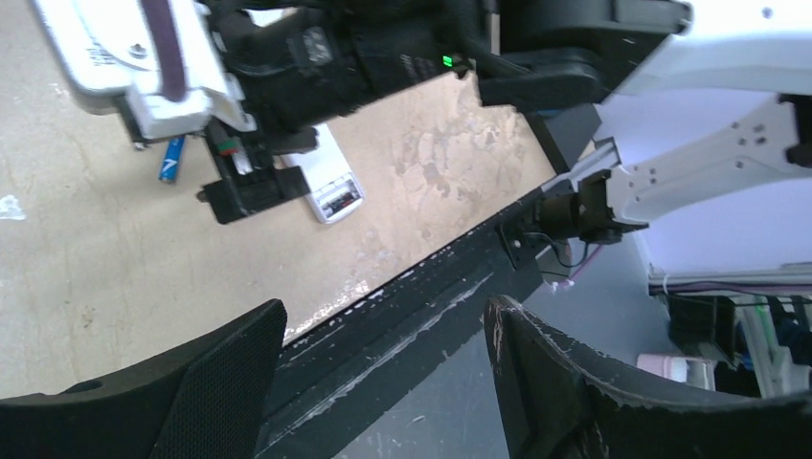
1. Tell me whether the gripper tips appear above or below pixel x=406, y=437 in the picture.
Above.
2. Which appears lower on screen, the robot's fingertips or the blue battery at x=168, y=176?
The robot's fingertips.
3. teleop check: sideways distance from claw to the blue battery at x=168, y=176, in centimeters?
18.1 cm left.
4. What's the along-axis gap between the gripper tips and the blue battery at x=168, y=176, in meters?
Approximately 0.163 m.
